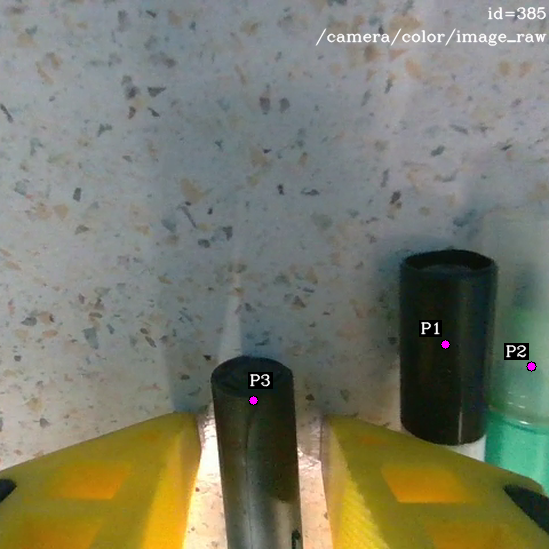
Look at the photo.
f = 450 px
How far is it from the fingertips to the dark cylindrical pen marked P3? Around 21 millimetres
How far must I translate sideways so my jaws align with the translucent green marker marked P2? Right by 47 millimetres
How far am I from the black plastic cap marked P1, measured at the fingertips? Around 43 millimetres
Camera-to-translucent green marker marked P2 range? Around 76 millimetres
